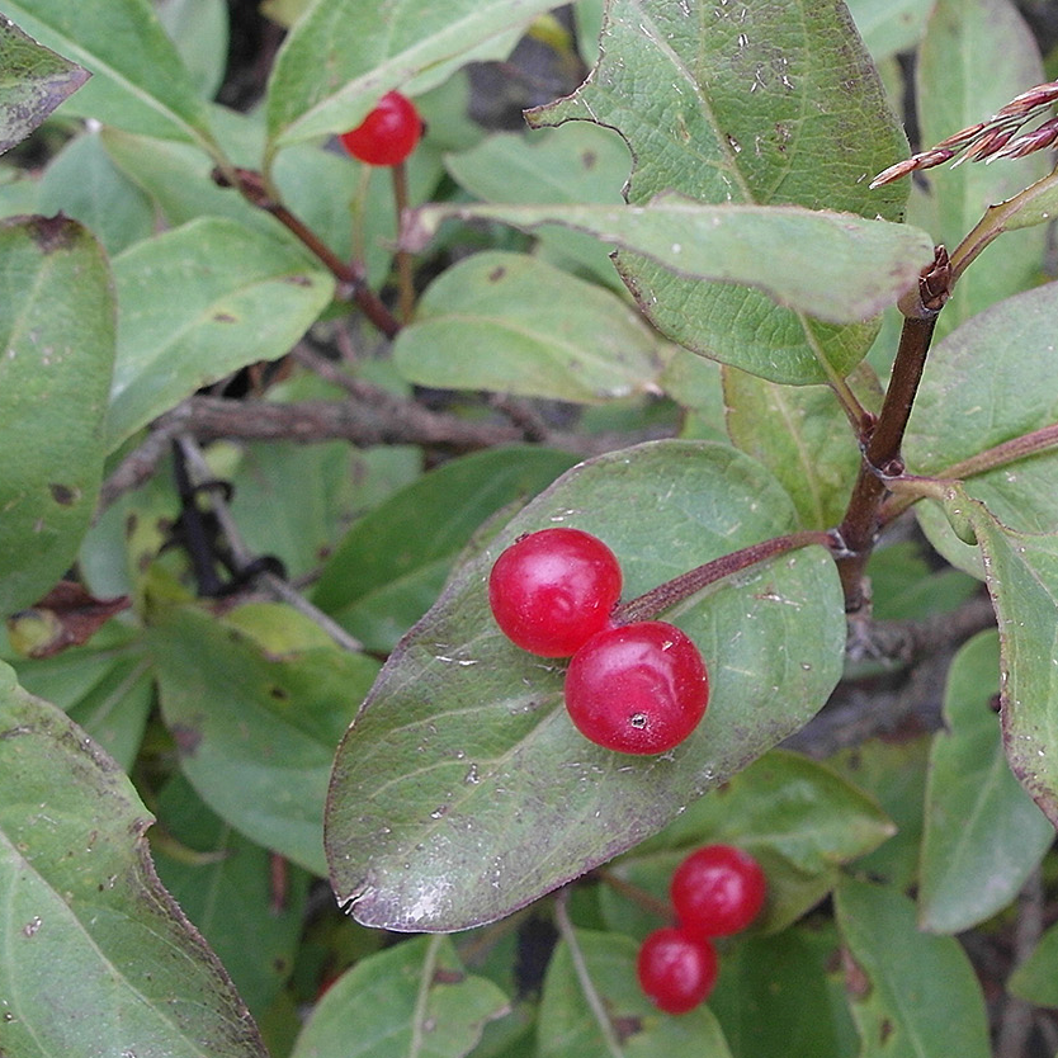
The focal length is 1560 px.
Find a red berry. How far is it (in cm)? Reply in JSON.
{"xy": [638, 688], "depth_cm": 8.3}
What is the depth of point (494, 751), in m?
0.09
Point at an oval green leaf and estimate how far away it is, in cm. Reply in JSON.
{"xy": [501, 719], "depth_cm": 9.1}
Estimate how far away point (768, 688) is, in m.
0.09
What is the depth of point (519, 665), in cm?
9.2
